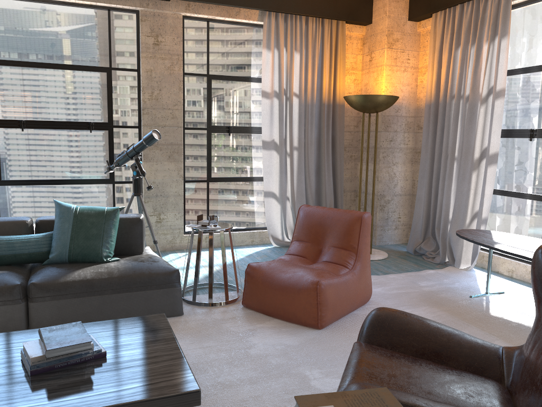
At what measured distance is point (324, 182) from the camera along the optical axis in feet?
19.3

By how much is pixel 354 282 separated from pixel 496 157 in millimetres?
2149

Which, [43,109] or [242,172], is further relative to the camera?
[242,172]

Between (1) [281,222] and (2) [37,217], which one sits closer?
(2) [37,217]

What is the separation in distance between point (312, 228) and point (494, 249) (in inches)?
56.1

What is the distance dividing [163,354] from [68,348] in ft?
1.39

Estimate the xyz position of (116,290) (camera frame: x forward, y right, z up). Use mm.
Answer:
(3324, -1096, -613)

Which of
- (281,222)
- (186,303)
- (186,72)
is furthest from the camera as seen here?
(281,222)

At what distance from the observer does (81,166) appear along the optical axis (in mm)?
5158

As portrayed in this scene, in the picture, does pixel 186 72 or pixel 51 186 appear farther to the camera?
pixel 186 72

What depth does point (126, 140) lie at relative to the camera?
530 centimetres

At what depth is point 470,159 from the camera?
15.9 feet

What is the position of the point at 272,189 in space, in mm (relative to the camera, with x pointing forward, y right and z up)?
(5834, 23, 168)

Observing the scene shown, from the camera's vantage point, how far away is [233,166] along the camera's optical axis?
581 centimetres

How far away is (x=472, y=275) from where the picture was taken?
15.4 feet

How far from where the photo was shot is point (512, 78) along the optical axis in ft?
15.5

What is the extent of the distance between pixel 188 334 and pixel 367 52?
14.5 feet

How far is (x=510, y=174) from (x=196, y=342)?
3.61 meters

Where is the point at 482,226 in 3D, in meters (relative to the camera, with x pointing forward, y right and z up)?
(4.77, 2.16, -0.23)

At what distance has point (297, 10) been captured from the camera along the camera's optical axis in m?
5.55

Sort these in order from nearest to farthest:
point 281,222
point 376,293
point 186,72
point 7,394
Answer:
point 7,394 → point 376,293 → point 186,72 → point 281,222

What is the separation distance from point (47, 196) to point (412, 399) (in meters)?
4.65

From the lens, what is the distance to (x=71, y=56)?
498 centimetres
